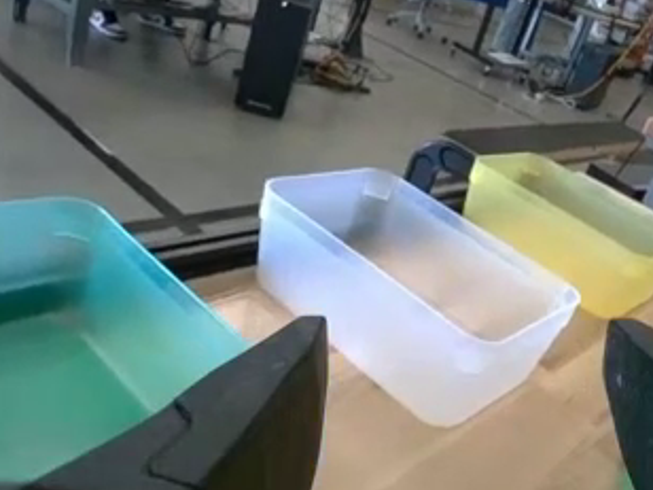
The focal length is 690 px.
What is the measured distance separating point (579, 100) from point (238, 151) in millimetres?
3295

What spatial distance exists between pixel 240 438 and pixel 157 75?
3783mm

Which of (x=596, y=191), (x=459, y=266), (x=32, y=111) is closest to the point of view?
(x=459, y=266)

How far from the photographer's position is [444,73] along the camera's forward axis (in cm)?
523.5

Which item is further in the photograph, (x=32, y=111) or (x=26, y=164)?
(x=32, y=111)

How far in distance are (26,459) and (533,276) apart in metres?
0.300

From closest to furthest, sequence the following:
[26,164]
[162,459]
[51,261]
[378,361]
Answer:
1. [162,459]
2. [51,261]
3. [378,361]
4. [26,164]

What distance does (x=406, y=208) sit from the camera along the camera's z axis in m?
0.503

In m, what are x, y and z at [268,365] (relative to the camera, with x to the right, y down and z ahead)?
(-0.007, 0.015, 0.087)

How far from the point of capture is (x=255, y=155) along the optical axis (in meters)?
3.061

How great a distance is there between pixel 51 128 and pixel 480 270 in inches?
101.47

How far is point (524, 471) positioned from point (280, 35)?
329.3 centimetres

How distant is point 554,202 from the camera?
672 millimetres

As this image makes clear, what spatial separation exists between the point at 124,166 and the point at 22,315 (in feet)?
7.755

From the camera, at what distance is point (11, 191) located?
2.250 metres

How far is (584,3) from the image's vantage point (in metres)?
4.890

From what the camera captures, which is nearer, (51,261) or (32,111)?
(51,261)

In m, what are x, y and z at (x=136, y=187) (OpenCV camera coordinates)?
(-0.650, -0.202, 2.501)

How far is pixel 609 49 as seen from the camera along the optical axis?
16.394 ft

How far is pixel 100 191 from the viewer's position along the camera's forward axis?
239.1 centimetres

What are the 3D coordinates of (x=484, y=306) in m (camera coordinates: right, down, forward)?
(0.110, 0.042, 0.468)

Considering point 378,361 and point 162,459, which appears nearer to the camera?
point 162,459

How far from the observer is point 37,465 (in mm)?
295
